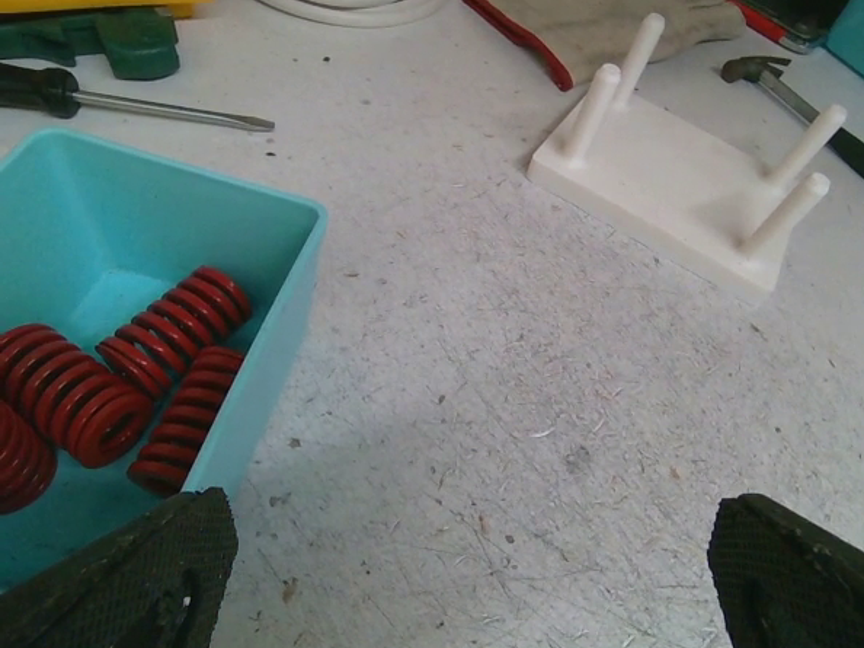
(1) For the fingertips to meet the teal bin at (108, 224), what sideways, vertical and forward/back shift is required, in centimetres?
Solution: left 15.4 cm, up 1.0 cm, forward 15.4 cm
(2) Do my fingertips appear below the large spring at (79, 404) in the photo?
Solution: yes
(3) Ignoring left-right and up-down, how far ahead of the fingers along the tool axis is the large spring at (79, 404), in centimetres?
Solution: 8.8 cm
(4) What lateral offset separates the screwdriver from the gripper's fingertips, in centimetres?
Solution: left 21.9 cm
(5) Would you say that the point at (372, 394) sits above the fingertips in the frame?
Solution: yes
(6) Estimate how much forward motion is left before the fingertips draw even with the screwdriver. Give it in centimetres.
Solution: 23.4 cm
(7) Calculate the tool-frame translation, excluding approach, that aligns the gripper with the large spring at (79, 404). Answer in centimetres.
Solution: left 13.6 cm, down 3.4 cm
